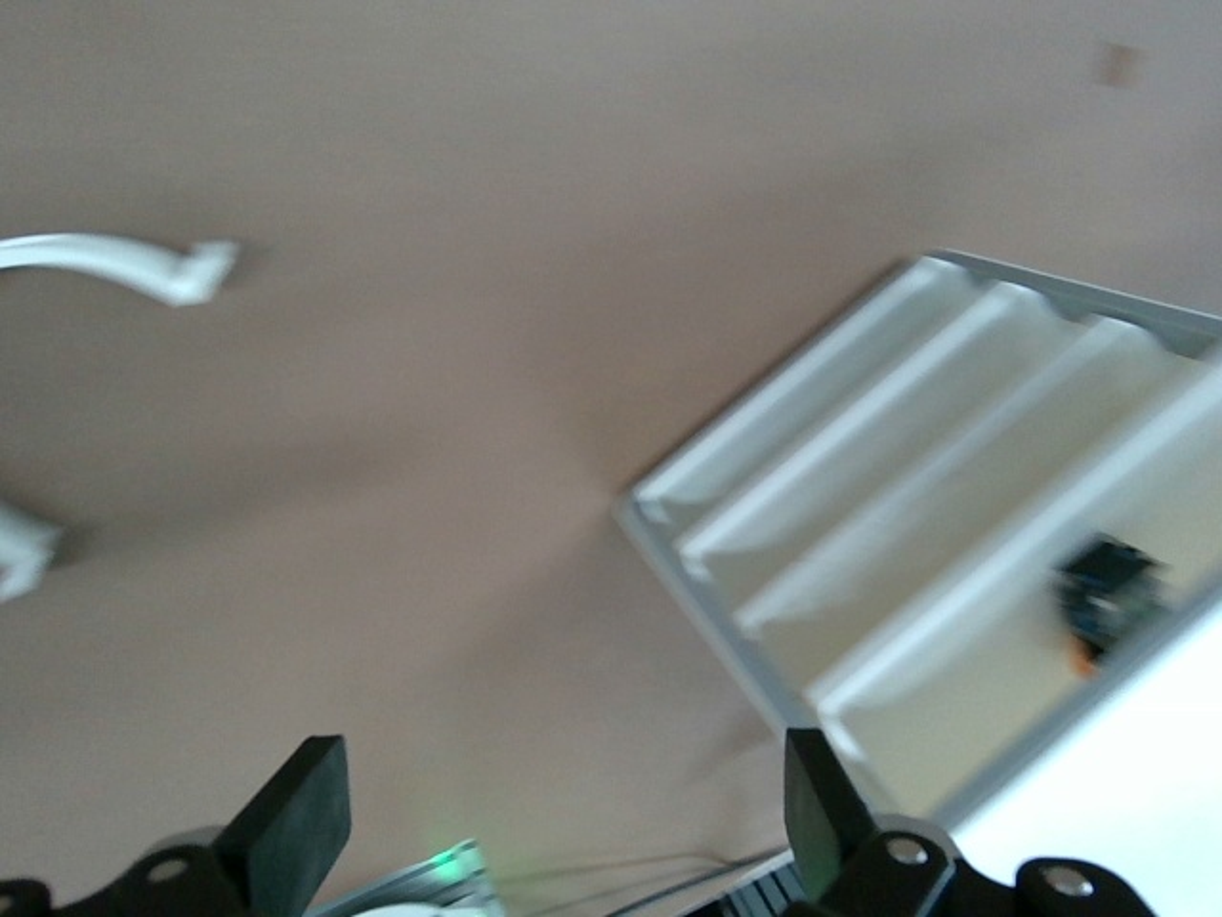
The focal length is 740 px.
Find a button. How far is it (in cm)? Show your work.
Pixel: (1108, 595)
Edge pixels: (1068, 625), (1150, 555)
Span in the image = sqrt((1150 - 1068)^2 + (625 - 555)^2) = 108 px
Actual span: about 4.3 cm
Distance from the camera = focal length * actual span / span in the image = 740 * 4.3 / 108 = 29.5 cm
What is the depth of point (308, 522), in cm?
41.8
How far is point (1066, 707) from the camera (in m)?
0.280
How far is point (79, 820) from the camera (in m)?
0.445
